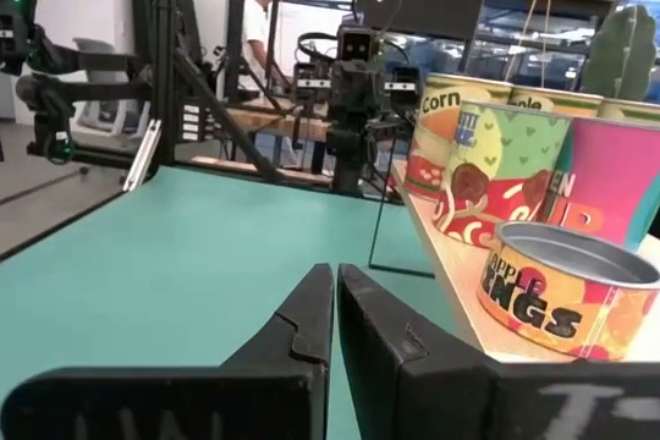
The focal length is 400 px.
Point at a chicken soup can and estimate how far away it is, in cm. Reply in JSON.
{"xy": [509, 136], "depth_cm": 22.0}
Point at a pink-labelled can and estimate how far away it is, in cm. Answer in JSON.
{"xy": [620, 157], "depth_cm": 21.8}
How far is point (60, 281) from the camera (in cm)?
41.9
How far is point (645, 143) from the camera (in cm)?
20.9
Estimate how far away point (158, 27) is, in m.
0.698
